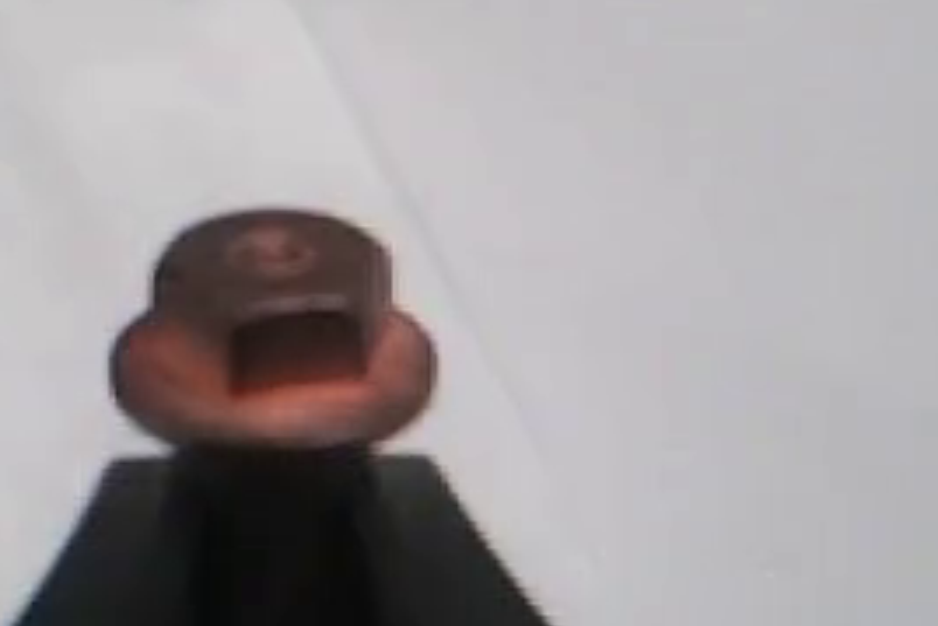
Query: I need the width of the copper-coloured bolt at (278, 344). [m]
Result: 0.018
